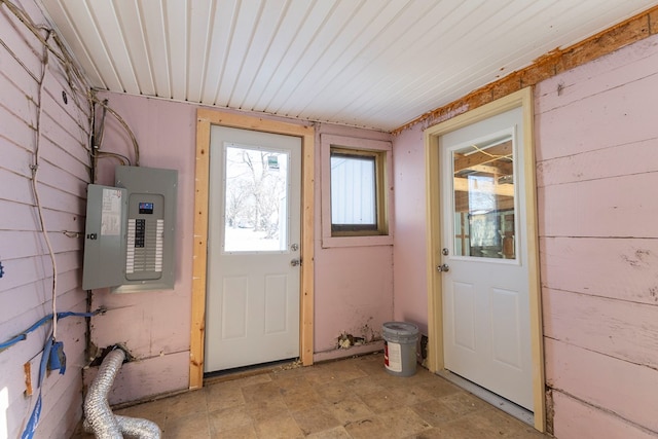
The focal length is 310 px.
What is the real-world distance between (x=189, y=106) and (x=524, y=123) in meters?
2.48

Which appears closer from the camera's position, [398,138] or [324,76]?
[324,76]

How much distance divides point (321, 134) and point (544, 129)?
1.80 m

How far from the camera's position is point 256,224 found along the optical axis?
280 cm

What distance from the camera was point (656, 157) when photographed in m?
1.48

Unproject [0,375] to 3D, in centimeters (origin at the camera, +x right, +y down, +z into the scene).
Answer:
(-122, 58, 117)

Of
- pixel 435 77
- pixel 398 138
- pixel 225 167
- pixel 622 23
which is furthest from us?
pixel 398 138

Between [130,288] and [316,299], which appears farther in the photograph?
[316,299]

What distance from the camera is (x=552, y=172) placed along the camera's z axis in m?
1.91

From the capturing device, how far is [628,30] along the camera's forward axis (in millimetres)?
1582

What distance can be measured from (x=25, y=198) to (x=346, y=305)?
2472 mm

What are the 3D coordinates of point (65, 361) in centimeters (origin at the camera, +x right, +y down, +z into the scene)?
(-141, 76, 168)

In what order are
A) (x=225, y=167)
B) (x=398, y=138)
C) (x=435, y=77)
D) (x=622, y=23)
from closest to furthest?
(x=622, y=23), (x=435, y=77), (x=225, y=167), (x=398, y=138)

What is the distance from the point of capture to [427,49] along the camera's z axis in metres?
1.83

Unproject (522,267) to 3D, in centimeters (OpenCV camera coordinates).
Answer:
(133, 33, 215)

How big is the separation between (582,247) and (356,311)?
6.38ft

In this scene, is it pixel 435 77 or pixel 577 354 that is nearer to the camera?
pixel 577 354

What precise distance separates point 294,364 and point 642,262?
8.28ft

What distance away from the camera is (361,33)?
1.67 meters

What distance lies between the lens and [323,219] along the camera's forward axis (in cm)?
302

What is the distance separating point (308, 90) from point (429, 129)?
3.83 feet

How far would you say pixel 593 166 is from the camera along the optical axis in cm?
171

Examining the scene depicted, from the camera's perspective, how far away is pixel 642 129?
60.2 inches
